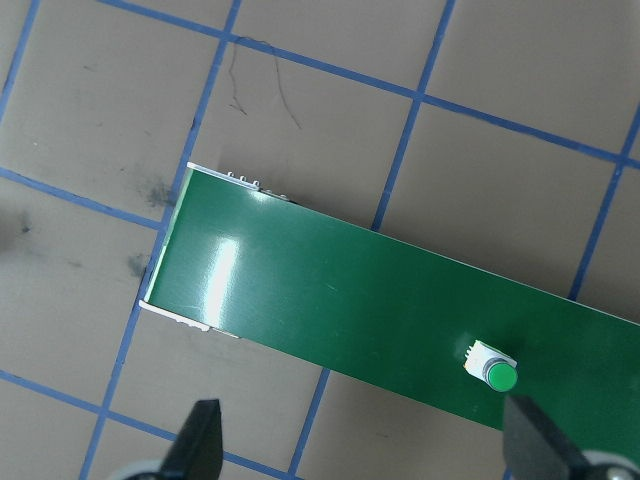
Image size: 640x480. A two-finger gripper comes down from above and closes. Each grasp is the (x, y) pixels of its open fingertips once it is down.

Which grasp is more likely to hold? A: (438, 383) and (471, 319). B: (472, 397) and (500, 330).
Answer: B

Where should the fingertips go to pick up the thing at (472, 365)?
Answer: [[474, 385], [514, 345]]

